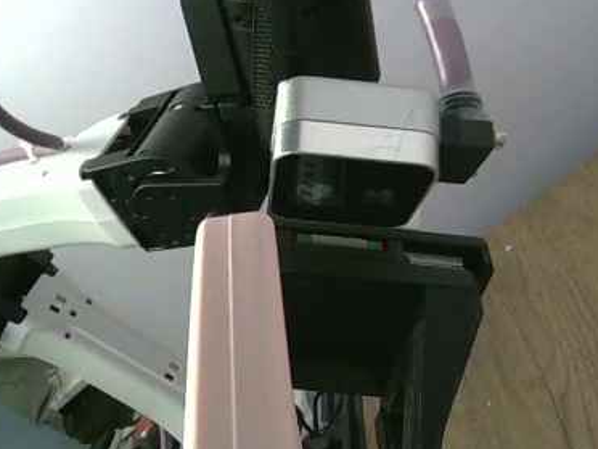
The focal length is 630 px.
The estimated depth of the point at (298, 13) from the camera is 0.230 metres.
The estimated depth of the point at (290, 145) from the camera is 0.168 metres.
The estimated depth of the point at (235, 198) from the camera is 0.293 metres.
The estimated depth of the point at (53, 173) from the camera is 0.337 metres.
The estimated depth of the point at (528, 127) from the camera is 0.733 metres.
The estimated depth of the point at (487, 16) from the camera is 0.680 metres.
